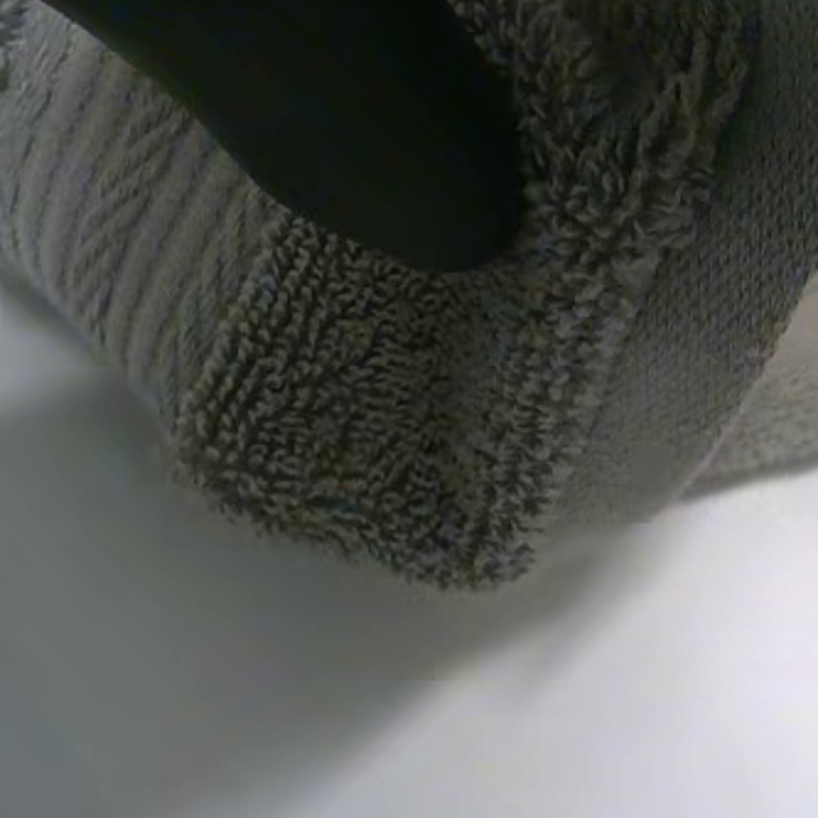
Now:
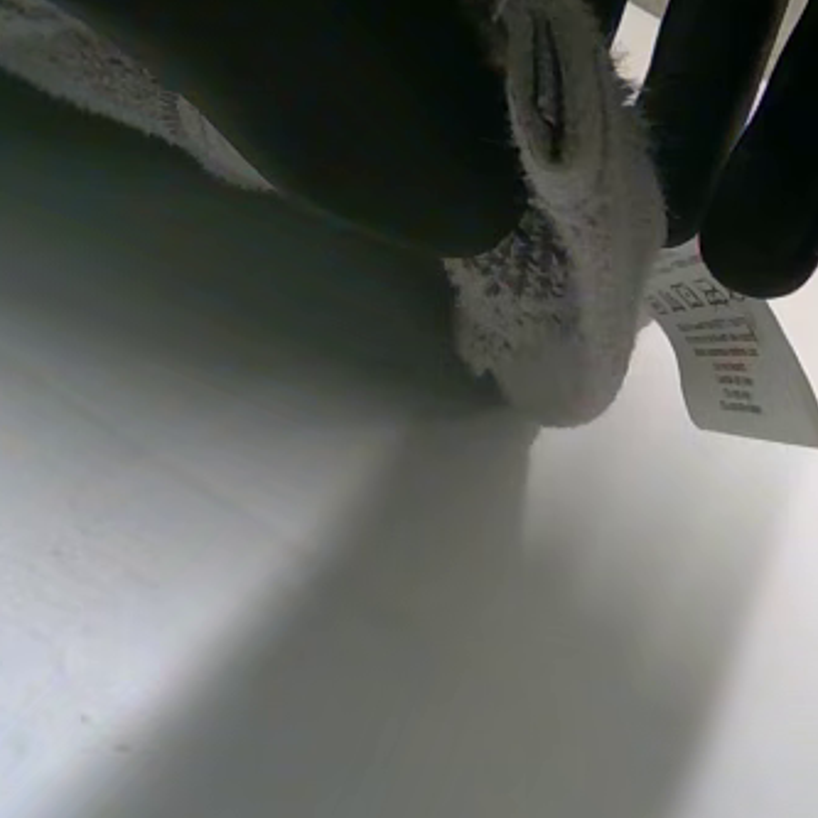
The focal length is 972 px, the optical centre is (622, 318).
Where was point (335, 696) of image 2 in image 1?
out of view
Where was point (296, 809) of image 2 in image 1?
out of view
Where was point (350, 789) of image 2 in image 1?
out of view
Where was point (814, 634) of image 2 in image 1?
out of view
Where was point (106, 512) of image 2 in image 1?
out of view
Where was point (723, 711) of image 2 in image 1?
out of view
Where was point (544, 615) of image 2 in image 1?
out of view
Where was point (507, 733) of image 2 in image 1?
out of view
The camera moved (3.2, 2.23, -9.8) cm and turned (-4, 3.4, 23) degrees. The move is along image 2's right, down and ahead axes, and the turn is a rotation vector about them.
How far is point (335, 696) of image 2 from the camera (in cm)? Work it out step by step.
In image 1: out of view, so can't triangulate
Estimated depth ≈ 18.6 cm
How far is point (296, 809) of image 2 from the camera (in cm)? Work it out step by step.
In image 1: out of view, so can't triangulate
Estimated depth ≈ 16.7 cm
